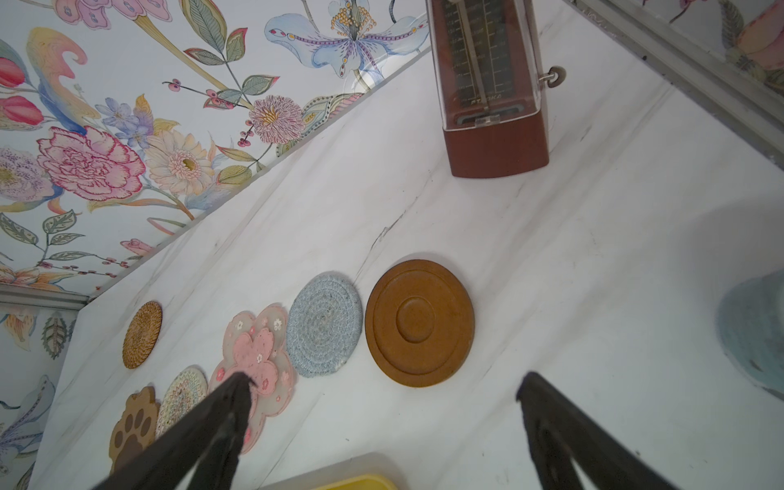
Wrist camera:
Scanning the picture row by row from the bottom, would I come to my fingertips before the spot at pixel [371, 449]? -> No.
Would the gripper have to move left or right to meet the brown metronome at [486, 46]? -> right
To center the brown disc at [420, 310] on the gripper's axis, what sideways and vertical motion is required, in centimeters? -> The gripper should go 4.1 centimetres right and 9.5 centimetres down.
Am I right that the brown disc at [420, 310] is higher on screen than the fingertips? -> Yes.
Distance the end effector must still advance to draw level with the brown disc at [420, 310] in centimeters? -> About 14.2 centimetres.
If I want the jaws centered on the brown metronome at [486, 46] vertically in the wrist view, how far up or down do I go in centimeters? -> 11.0 centimetres up relative to the gripper axis.
